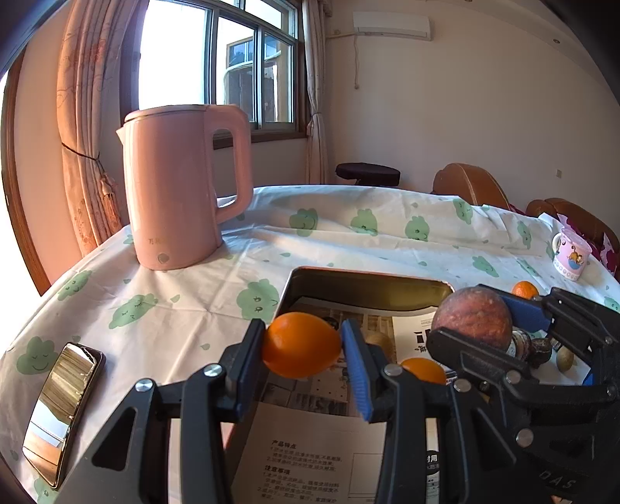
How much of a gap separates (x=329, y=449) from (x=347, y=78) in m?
2.751

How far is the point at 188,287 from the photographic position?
252mm

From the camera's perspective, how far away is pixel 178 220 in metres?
0.268

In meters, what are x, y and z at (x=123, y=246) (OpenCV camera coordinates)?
(-0.283, -0.029, 0.293)

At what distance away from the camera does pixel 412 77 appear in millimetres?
1618

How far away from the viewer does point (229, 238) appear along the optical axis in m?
0.362

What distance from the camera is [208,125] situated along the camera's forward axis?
246 mm

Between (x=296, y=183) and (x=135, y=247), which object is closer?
(x=135, y=247)

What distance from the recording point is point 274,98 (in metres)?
1.682

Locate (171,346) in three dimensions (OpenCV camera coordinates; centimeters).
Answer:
(-11.8, 7.2, 18.0)

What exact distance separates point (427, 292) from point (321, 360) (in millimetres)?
148

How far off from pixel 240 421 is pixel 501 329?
0.119 metres

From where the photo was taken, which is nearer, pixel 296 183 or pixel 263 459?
pixel 263 459

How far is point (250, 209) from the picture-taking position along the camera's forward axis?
1.237 ft

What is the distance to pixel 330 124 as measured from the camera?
219.5cm

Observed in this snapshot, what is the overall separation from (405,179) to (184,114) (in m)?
2.445
